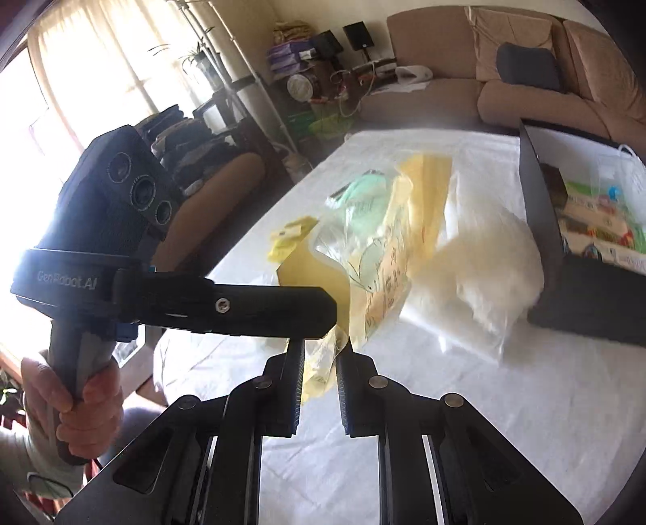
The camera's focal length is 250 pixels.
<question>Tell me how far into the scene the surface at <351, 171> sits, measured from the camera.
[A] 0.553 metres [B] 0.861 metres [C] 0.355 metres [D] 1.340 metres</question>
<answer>[A]</answer>
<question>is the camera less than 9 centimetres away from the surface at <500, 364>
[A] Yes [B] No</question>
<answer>[B]</answer>
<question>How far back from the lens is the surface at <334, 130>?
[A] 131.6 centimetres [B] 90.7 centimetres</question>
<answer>[A]</answer>
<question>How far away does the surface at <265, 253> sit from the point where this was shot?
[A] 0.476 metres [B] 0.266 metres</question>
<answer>[A]</answer>
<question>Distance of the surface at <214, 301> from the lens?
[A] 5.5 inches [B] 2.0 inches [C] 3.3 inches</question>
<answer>[C]</answer>
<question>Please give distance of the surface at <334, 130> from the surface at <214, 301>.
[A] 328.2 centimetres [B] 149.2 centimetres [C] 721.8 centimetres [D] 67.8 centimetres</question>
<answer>[B]</answer>
